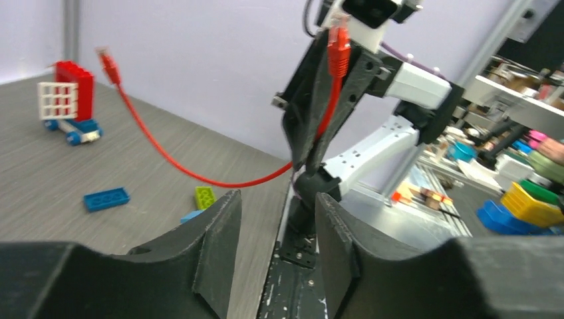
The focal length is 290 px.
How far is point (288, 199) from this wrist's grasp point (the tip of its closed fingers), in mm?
554

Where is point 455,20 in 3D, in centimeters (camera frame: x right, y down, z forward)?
(40.3, -32.7, 65.8)

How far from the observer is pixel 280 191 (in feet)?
2.336

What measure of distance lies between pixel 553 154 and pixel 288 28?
4905 millimetres

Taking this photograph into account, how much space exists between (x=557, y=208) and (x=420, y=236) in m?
3.096

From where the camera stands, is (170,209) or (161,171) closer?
(170,209)

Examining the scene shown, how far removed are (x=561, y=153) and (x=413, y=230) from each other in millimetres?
4578

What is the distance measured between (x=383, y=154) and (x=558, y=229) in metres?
3.589

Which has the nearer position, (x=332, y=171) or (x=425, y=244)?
(x=332, y=171)

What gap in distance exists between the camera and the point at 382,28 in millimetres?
260

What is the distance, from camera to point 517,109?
0.857 m

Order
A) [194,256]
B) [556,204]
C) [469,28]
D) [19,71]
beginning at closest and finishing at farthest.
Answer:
[194,256]
[469,28]
[19,71]
[556,204]

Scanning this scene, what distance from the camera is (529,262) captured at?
3.2 cm

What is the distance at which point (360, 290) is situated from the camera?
0.210 ft

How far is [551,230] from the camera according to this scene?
9.584ft

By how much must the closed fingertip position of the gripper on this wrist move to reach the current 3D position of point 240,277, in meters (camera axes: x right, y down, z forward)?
(-0.065, 0.172, 0.320)

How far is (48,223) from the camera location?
1.387ft

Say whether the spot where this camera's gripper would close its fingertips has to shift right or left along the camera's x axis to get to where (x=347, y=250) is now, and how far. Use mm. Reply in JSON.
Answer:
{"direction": "right", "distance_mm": 20}

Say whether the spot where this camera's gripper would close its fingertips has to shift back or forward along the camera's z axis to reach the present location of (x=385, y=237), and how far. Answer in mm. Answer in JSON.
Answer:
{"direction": "back", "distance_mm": 65}

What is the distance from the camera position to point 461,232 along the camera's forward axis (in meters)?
0.874

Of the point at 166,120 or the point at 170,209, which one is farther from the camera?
the point at 166,120

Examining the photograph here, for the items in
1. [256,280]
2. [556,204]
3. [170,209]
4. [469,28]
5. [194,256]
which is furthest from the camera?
[556,204]

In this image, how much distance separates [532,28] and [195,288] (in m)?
0.993

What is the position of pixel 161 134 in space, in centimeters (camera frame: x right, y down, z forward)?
(-30.5, -6.8, 72.5)

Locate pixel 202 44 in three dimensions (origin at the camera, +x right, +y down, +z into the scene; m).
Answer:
(-0.212, -0.314, 0.764)

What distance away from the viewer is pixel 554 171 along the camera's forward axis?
3791 mm

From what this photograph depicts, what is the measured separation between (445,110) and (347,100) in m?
0.362
